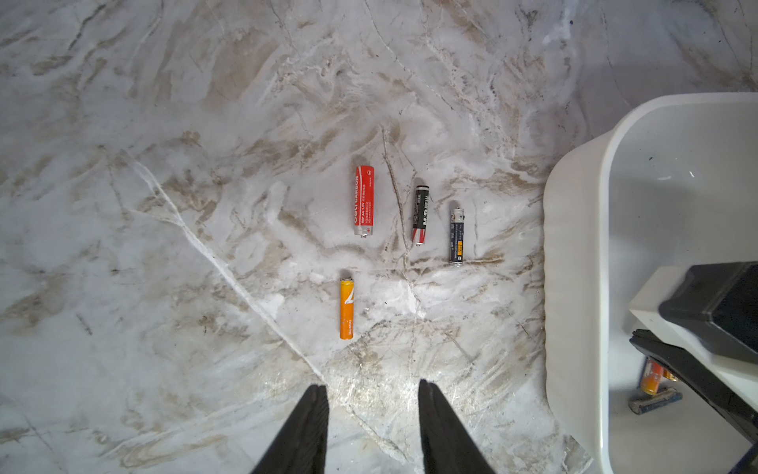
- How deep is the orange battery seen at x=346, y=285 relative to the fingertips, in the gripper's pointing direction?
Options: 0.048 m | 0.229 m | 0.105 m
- 0.105 m
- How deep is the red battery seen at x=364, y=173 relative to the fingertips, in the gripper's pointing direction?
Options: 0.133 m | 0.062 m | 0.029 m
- 0.133 m
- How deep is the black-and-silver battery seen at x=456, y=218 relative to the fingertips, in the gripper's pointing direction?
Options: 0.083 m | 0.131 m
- 0.131 m
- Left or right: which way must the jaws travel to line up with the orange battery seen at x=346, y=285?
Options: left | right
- left
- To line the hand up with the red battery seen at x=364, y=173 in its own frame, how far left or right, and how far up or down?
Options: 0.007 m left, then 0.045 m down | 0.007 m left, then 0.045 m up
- 0.007 m left, then 0.045 m up
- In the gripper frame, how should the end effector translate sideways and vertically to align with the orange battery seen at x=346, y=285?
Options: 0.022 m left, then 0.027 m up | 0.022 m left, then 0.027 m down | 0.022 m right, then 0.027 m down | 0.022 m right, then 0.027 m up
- 0.022 m left, then 0.027 m down
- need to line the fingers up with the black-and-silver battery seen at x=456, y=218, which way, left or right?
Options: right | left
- right
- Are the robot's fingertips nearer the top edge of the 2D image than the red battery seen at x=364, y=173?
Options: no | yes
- no
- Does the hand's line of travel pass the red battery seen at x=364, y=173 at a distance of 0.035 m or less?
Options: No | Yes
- No
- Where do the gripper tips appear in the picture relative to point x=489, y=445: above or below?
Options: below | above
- above
